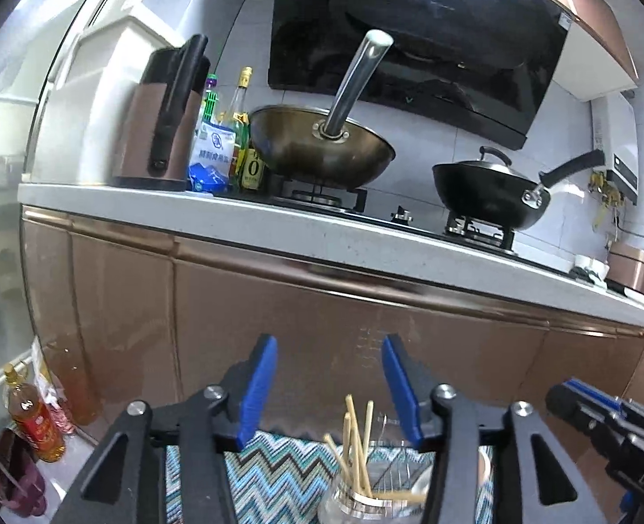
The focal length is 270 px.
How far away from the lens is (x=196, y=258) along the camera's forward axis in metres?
0.319

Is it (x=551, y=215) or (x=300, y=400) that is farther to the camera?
(x=551, y=215)

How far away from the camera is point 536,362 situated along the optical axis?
327 mm

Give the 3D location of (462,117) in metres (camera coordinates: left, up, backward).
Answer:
(-0.456, 0.478, -0.716)

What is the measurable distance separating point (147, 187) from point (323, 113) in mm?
307

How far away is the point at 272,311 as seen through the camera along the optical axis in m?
0.327

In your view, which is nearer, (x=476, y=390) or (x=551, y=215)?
(x=476, y=390)

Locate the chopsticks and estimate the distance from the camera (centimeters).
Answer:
[356,449], 21.7 centimeters

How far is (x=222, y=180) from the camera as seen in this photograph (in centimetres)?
56.9

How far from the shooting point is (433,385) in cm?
7.9

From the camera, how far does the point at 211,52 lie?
69.4cm

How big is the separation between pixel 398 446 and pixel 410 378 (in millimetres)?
406

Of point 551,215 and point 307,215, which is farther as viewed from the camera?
point 551,215

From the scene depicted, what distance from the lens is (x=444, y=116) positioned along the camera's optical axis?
732mm

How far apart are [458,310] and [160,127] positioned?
19.79 inches

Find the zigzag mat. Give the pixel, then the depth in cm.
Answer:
[280, 480], 28.4 cm

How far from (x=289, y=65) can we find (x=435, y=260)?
772 millimetres

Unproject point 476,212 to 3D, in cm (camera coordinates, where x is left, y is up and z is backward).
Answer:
(-35.1, 11.6, -54.4)

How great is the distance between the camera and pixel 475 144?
78.2cm
